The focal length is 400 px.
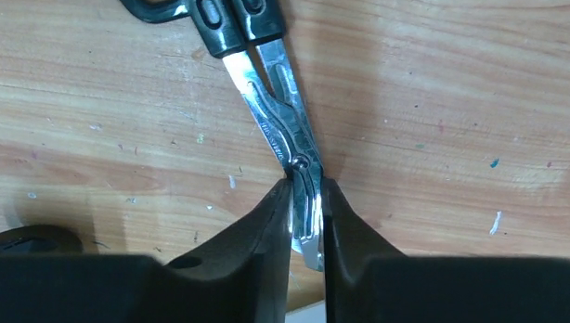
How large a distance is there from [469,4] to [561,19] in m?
0.030

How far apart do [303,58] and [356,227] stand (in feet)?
0.192

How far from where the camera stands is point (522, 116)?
0.129 meters

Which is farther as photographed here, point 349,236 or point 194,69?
point 194,69

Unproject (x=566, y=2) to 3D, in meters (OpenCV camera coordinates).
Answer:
(0.084, -0.048, 0.108)

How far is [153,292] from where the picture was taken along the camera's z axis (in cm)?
3.8

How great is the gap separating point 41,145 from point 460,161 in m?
0.153

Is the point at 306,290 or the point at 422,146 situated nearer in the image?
the point at 422,146

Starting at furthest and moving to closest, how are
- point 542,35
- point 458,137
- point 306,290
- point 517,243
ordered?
point 306,290, point 517,243, point 458,137, point 542,35

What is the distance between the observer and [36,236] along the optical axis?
6.51 inches

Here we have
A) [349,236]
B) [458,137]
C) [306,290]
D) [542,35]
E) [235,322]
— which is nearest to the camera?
[235,322]

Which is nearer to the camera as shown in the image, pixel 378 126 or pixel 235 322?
pixel 235 322

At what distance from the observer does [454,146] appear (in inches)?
5.42

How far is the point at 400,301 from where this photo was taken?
3.1 cm

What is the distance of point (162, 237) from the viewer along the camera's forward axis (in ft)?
0.565

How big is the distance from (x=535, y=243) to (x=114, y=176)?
17.0 centimetres

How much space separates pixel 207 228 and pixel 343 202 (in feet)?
0.237

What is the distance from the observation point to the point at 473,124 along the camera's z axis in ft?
0.435

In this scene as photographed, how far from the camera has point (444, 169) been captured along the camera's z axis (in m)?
0.143

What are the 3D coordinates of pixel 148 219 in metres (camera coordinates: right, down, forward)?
(-0.054, 0.023, 0.167)

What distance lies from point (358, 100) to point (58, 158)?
0.112m

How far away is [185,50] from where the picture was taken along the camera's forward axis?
12.8cm

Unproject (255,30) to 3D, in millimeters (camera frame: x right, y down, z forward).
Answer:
(-8, -39, 117)
